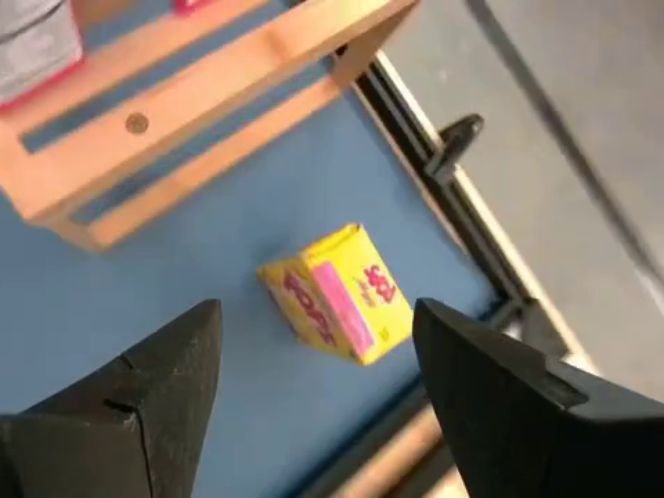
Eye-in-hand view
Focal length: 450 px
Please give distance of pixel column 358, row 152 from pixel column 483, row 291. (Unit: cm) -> About 17.8 centimeters.
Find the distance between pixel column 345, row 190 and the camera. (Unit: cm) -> About 40.3 centimeters from the camera.
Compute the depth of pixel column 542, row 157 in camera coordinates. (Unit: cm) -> 168.1 centimeters.
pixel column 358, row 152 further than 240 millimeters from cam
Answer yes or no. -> Yes
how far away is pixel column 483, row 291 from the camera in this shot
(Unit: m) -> Somewhere near 0.446 meters.
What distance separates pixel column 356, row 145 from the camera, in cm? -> I'd say 41.1 centimeters.
